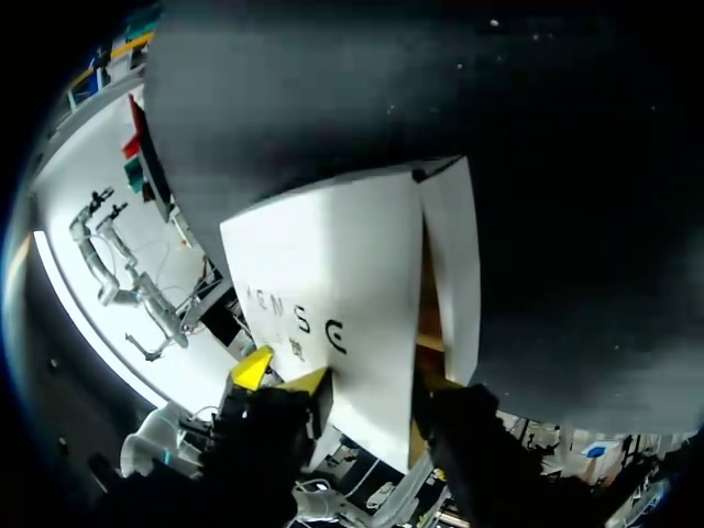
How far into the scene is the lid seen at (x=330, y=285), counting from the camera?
~9.2 cm
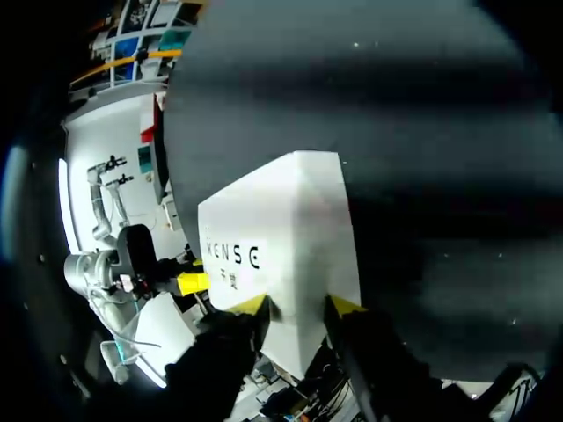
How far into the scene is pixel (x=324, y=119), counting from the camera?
~11.2 cm
